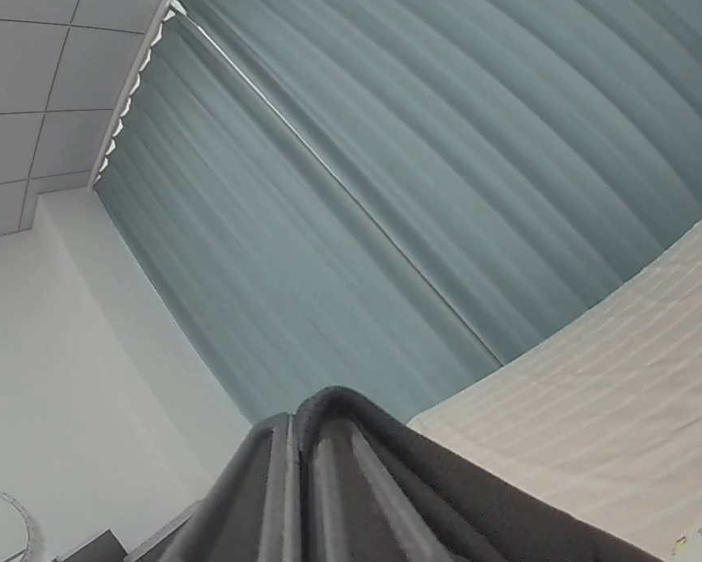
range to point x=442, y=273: 1.80 m
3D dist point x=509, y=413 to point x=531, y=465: 0.30 m
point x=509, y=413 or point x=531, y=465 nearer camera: Point x=531, y=465
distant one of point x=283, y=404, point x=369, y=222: Point x=283, y=404
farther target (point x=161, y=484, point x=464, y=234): Point x=161, y=484
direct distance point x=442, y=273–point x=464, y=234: 0.20 m
